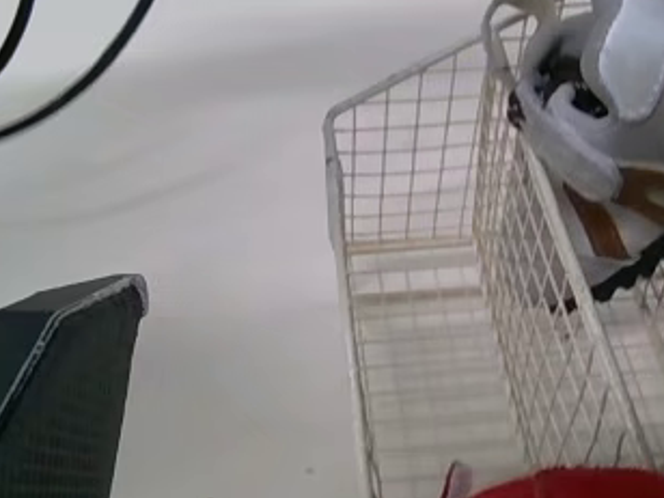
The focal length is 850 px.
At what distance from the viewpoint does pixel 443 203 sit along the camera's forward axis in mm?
434

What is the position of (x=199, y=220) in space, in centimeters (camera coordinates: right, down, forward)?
(-6.9, -1.5, 44.1)

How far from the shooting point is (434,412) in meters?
0.351

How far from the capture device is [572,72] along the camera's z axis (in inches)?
10.27

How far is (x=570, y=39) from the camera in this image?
0.259m

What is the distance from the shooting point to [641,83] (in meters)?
0.217

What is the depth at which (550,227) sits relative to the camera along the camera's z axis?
259 millimetres

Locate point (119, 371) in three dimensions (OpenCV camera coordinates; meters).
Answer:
(-0.023, 0.013, 0.093)

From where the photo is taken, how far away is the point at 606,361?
20.2 centimetres

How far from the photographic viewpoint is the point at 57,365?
0.249 ft

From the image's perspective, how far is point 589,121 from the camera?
0.243m

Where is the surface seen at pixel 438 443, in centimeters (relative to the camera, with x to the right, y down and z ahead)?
(4.3, 7.9, 34.1)
